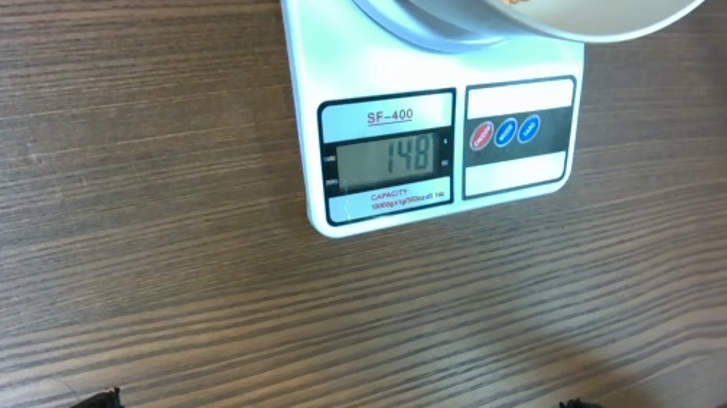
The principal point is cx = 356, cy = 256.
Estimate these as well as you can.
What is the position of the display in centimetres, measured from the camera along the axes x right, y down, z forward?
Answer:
(1.0, -4.3, 21.2)
